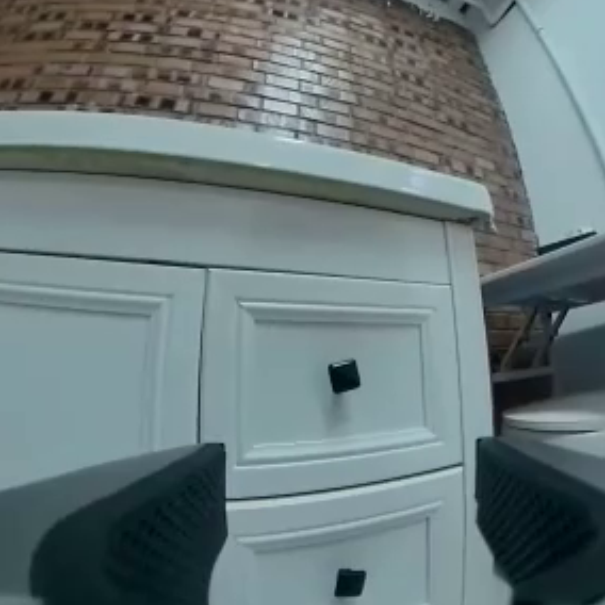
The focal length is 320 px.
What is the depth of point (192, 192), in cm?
31.8
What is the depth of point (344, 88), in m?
1.059
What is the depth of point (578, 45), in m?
0.991
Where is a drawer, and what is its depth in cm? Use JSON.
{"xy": [292, 437], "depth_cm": 28.7}
